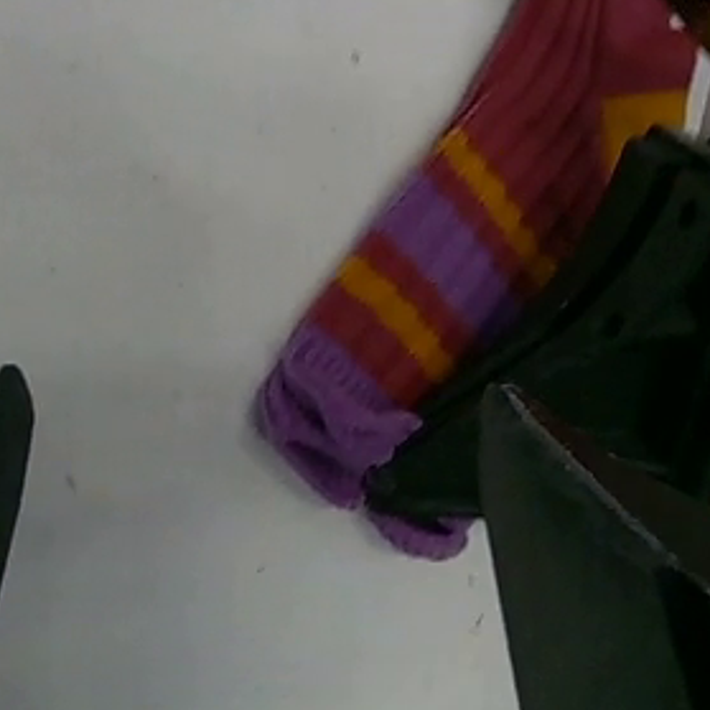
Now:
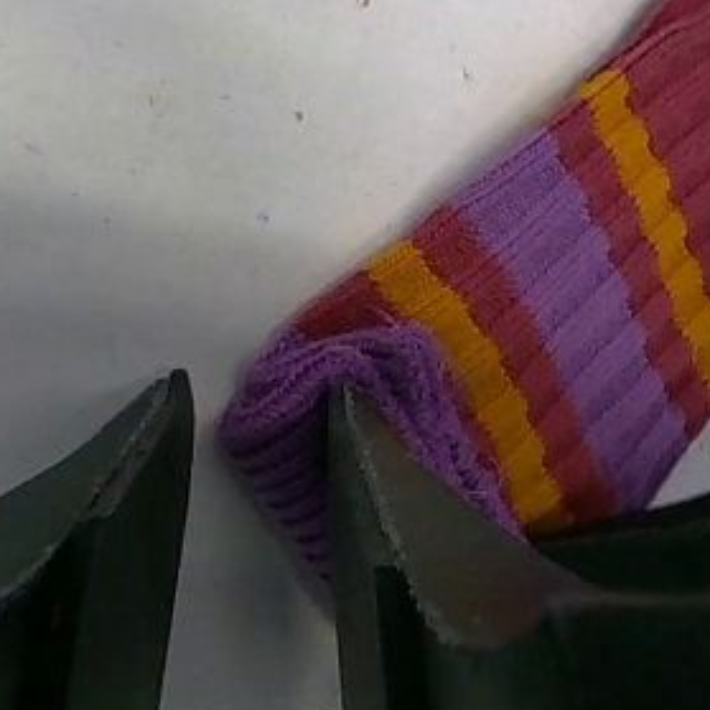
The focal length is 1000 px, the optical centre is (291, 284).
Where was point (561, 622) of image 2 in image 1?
on the gripper
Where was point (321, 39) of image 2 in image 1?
[338, 84]
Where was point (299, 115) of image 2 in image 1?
[333, 128]
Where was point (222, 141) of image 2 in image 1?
[297, 148]
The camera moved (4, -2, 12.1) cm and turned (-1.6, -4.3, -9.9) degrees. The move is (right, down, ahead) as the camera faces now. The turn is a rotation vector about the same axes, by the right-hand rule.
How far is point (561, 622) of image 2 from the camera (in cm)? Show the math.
Match in image 1: it moves with the camera, so can't triangulate
Depth ≈ 3.3 cm
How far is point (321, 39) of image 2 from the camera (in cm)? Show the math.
Match in image 1: (338, 84)
Lens distortion: small
Without the rotation = (338, 84) rotated by (1.6, 4.3, 9.9) degrees = (450, 71)
Parallax in x = 450 - 321 = 129 px
Pixels from centre = 450 - 291 = 159 px
Depth = (focal length * move right - pixels from centre * move ahead) / parallax = (1000 * 4 - 159 * 12.1) / 129 = (4000 - 1923.9) / 129 = 2076.1 / 129 = 16.1 cm
